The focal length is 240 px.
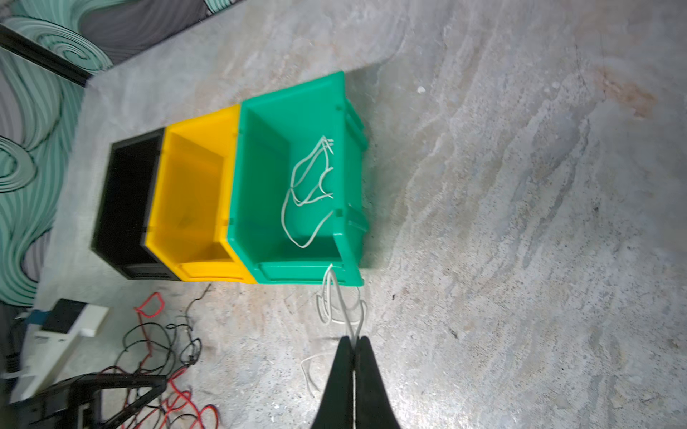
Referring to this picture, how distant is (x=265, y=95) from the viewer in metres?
0.245

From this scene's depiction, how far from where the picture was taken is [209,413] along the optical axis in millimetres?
293

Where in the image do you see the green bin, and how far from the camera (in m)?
[297,276], 0.241 m

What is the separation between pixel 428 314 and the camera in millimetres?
226

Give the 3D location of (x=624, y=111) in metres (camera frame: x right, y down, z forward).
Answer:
(0.225, -0.078, 0.200)

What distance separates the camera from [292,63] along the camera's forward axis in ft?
1.157

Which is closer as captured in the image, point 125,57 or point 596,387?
point 596,387

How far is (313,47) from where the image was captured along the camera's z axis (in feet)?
1.125

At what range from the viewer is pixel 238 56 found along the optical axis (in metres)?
0.402

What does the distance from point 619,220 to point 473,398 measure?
0.582 ft

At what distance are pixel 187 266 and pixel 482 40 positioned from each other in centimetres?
40.9

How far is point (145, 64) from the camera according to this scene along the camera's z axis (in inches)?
20.19

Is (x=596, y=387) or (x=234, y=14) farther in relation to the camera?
(x=234, y=14)

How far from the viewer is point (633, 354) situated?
0.566ft

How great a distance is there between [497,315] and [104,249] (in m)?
0.470

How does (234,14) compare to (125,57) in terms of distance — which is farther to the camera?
(125,57)

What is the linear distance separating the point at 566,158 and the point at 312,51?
0.324 m

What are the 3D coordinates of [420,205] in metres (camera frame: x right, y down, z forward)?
(0.069, -0.006, 0.247)
